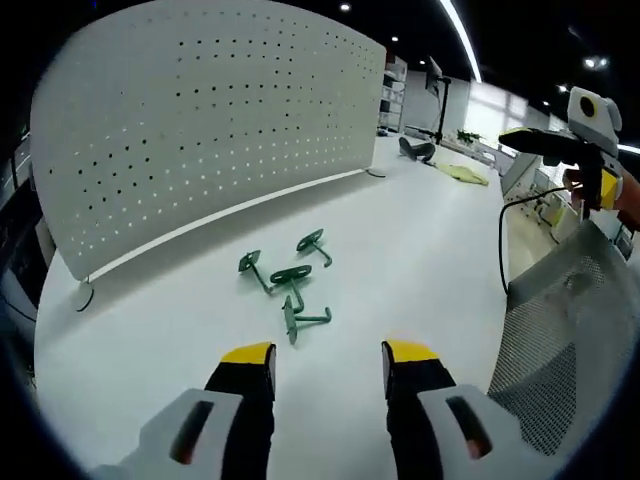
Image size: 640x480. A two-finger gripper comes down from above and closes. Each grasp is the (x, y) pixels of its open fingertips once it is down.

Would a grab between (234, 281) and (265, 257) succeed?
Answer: Yes

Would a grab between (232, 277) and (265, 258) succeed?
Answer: Yes

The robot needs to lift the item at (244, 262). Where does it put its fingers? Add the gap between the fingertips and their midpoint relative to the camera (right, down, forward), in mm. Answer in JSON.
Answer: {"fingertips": [[240, 283], [269, 258]], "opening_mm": 47, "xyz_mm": [-75, 28, 219]}

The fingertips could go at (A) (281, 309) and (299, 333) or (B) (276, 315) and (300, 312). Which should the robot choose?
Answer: B

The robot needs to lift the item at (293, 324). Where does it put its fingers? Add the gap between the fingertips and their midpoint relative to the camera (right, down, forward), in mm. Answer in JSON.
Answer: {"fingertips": [[273, 323], [306, 319]], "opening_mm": 31, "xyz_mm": [-31, 69, 179]}

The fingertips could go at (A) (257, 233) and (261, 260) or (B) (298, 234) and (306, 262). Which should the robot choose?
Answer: B

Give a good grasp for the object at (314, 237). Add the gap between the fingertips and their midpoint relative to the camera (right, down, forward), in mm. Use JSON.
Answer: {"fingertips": [[307, 230], [314, 264]], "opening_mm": 70, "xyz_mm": [-18, 1, 266]}

